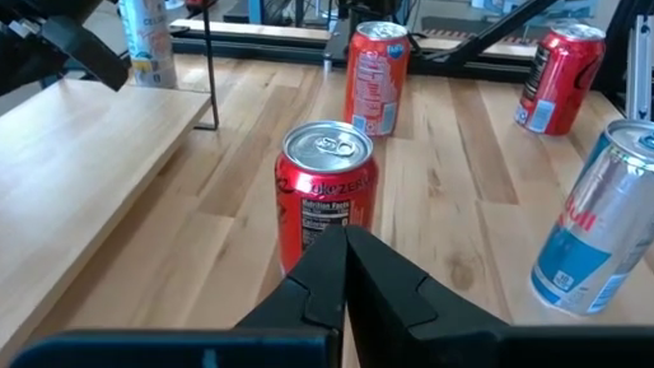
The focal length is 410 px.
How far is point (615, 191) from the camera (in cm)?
24.5
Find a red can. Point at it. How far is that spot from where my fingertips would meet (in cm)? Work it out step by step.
Where the fingertips would meet: at (346, 245), depth ≈ 11.0 cm
Red can: at (327, 189), depth ≈ 23.4 cm
Ahead = object depth - fingertip depth = 23.4 - 11.0 = 12.4 cm
Right of the fingertips ≈ 0.1 cm
Down from the fingertips ≈ -1.0 cm
Straight-line distance = sqrt(ahead^2 + right^2 + down^2) = sqrt(12.4^2 + 0.1^2 + (-1.0)^2) = 12.4 cm
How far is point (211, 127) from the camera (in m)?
0.507
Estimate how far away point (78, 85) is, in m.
0.498
